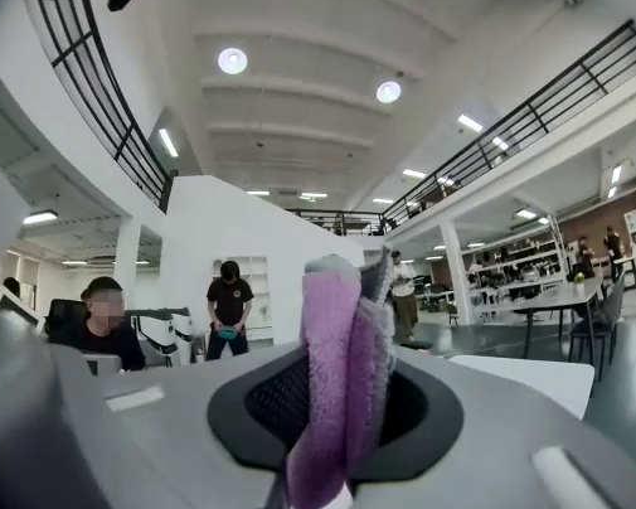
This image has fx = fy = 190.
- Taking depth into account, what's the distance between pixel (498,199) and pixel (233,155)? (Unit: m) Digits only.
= 8.0
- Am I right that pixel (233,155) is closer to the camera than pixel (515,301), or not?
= No
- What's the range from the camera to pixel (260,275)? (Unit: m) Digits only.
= 3.4
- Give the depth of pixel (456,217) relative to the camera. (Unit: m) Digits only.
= 3.4
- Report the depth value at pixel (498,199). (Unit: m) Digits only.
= 2.7
